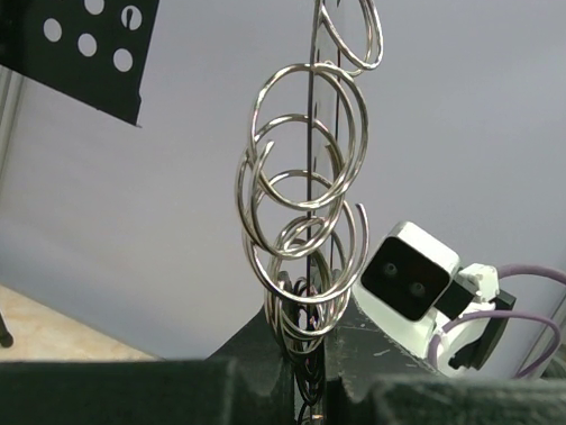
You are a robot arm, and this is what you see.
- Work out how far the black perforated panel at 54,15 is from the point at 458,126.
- approximately 56.6 centimetres
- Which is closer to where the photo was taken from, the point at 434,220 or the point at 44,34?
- the point at 44,34
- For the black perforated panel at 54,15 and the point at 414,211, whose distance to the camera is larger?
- the point at 414,211
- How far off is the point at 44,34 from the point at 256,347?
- approximately 55.3 centimetres
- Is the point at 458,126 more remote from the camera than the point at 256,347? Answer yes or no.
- yes
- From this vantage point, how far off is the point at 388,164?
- approximately 78.2 centimetres
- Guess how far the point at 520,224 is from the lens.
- approximately 75.9 centimetres
